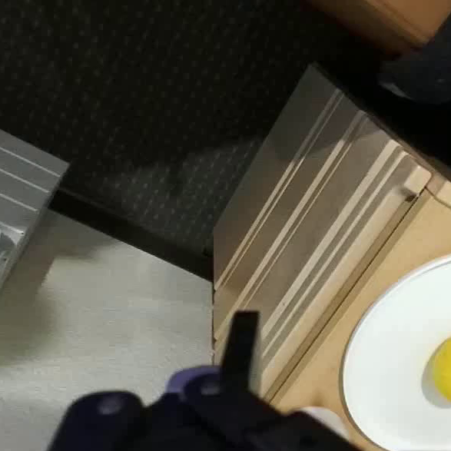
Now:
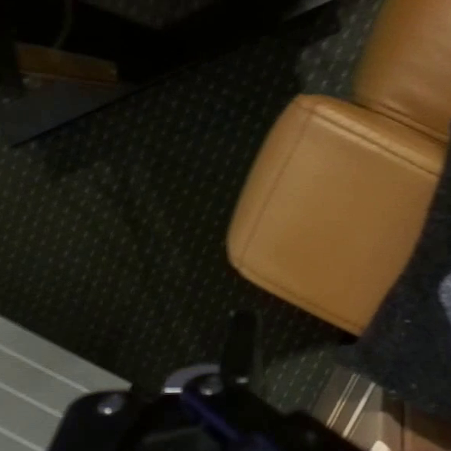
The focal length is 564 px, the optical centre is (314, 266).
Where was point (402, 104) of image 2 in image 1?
out of view
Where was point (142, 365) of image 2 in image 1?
[57, 157]
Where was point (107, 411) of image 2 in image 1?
on the gripper
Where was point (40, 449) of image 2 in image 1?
[19, 203]
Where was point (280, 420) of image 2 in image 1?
on the gripper
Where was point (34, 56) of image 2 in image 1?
out of view
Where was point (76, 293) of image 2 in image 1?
out of view
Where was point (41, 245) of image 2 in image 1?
out of view
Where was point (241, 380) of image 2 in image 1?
on the gripper
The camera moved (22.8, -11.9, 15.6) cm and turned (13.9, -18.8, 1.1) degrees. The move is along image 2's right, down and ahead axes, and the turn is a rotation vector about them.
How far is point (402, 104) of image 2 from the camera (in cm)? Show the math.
Match in image 1: out of view, so can't triangulate
Depth by eye: about 50.6 cm
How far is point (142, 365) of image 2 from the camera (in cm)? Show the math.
Match in image 1: (57, 157)
Lens distortion: small
Without the rotation = (57, 157) rotated by (-13.9, 18.8, -1.1) degrees = (260, 302)
Shift in x = 260 - 142 = 118 px
Pixels from centre = 260 - 314 = -54 px
Depth = (focal length * move right - pixels from centre * move ahead) / shift = (564 * 22.8 - (-54) * 15.6) / 118 = (12859.2 - (-842.4)) / 118 = 13701.6 / 118 = 116.1 cm
